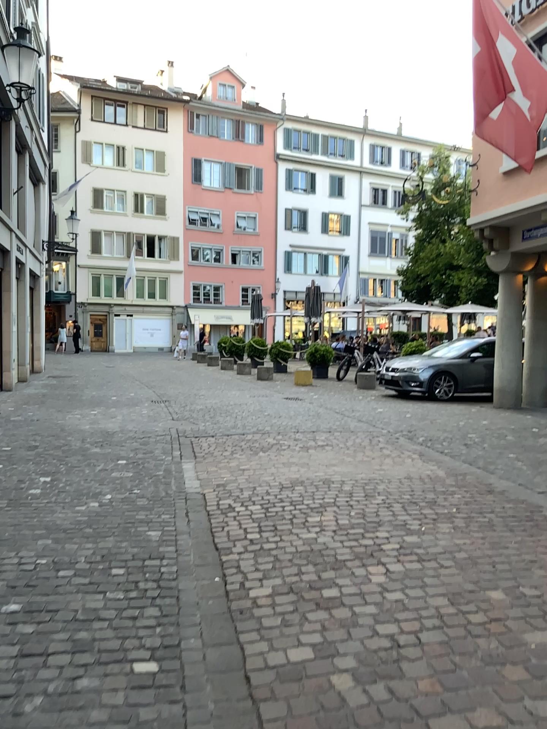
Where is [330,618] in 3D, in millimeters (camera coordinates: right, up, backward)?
(270, -1213, -2811)

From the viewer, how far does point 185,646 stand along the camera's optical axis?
2592 mm

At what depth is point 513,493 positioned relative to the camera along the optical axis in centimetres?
494

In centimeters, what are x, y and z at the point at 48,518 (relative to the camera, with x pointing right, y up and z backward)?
(-157, -114, -425)

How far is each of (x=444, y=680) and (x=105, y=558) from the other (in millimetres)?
2080

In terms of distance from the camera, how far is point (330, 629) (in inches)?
106

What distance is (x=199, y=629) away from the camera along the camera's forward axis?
2.74 m

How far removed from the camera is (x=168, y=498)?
4.83 meters

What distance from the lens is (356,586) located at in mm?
3145

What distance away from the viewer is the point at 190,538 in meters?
3.95

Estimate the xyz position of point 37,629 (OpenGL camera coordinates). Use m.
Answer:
(-1.05, -1.22, -2.70)

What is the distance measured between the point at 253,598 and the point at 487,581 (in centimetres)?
124

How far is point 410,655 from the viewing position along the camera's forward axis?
2.47 metres

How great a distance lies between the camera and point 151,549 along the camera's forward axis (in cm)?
373
